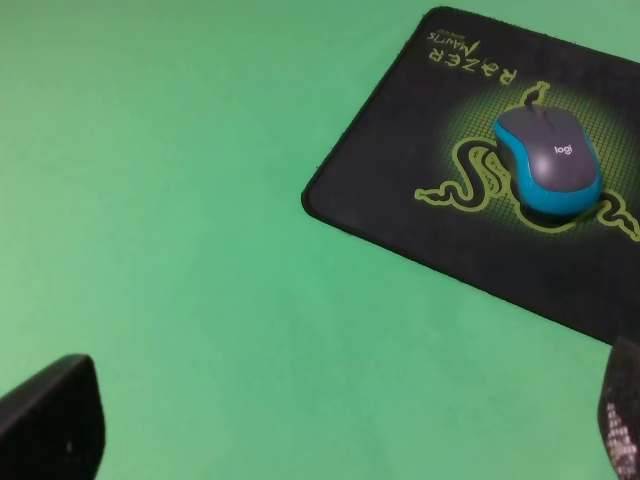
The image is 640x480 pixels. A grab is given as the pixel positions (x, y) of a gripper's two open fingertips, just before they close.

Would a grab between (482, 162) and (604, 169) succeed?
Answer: Yes

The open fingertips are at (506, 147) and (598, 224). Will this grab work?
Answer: No

